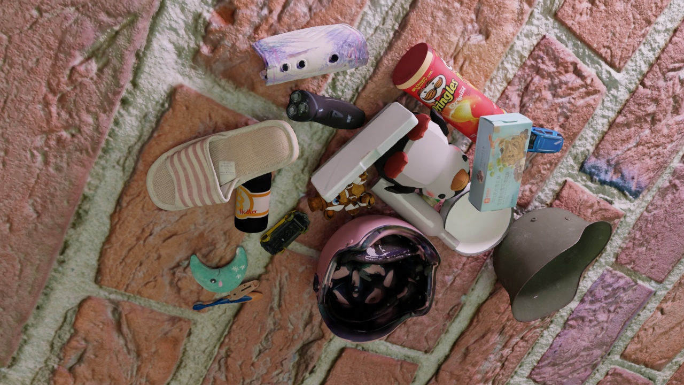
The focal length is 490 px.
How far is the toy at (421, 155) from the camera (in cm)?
88.3
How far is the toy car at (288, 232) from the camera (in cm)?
91.8
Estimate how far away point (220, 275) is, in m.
0.900
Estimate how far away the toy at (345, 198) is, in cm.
89.9
